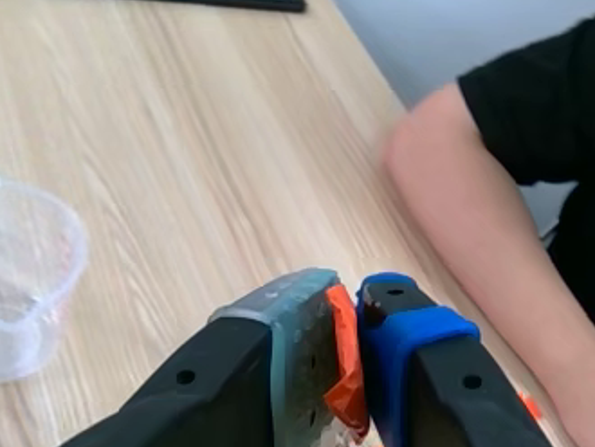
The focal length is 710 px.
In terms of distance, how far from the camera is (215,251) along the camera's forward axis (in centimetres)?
53.7

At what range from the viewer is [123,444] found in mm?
74

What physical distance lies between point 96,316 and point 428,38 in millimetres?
590

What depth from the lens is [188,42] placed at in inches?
27.32

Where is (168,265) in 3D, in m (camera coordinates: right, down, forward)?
(-0.088, 0.031, 0.517)

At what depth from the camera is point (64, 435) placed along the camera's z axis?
1.370ft

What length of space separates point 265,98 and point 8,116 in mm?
213

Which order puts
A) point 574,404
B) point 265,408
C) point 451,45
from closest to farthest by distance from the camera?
point 265,408
point 574,404
point 451,45

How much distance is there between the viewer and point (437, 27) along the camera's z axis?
883 millimetres

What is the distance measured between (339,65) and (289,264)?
27.8cm

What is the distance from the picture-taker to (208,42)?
70.3 cm

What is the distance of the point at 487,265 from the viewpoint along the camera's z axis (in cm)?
54.2

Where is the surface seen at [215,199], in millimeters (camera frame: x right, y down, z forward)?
(-62, -18, 571)

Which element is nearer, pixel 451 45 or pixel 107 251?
pixel 107 251

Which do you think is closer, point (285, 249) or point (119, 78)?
point (285, 249)

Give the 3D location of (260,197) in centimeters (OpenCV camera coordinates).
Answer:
(-2.8, -2.0, 58.5)

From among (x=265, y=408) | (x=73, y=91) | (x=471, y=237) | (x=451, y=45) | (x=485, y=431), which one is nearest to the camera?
(x=485, y=431)

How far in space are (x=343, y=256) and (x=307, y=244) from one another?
1.18 inches

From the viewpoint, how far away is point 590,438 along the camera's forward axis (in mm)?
480

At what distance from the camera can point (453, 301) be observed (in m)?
0.56

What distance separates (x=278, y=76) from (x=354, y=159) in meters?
0.12

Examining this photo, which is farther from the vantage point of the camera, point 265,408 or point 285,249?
point 285,249

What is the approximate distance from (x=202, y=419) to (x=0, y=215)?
37.6cm
